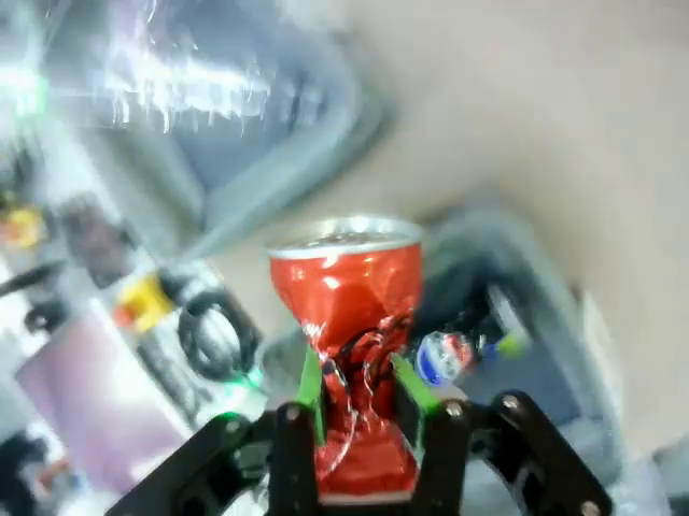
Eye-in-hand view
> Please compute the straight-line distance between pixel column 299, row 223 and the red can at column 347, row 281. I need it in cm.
22.5
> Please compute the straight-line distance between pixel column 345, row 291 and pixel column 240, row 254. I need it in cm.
26.5
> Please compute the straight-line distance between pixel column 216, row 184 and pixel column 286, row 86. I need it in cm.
11.2
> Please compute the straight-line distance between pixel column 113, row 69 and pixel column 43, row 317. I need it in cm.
58.9
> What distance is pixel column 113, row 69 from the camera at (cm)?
29.8
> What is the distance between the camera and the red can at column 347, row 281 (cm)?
12.0
